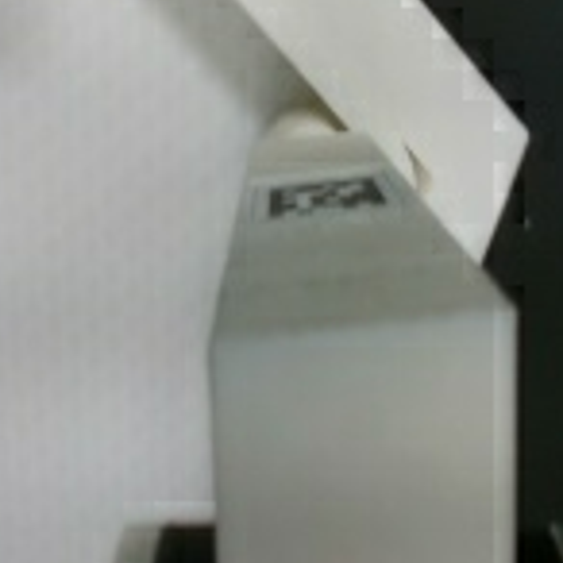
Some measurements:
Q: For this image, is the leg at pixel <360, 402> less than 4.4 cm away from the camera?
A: No
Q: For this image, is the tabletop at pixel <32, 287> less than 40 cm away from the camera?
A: Yes
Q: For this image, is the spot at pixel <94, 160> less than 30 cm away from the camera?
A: Yes
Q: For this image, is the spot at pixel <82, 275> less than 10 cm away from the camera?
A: No
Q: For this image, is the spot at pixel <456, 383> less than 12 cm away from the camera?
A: Yes
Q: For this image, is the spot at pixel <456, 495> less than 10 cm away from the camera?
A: Yes
